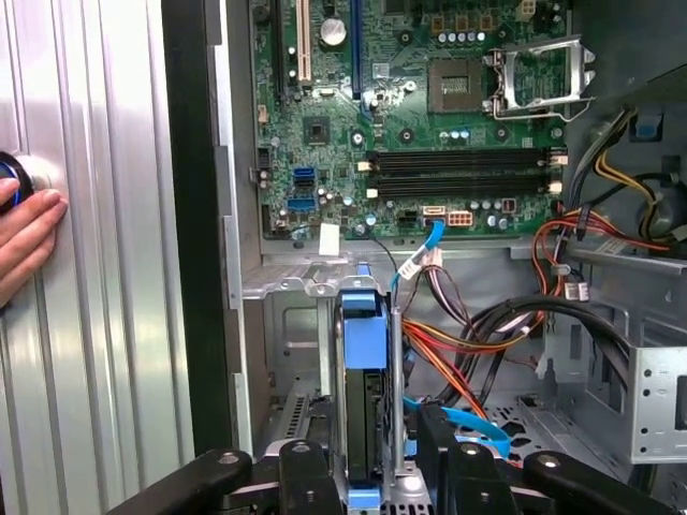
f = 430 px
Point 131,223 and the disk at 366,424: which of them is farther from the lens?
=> point 131,223
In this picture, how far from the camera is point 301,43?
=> 32.4cm
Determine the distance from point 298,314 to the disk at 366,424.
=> 16.4cm
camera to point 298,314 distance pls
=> 37.7cm
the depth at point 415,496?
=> 25.6cm
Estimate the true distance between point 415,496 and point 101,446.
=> 31.3cm
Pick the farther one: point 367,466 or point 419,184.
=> point 419,184
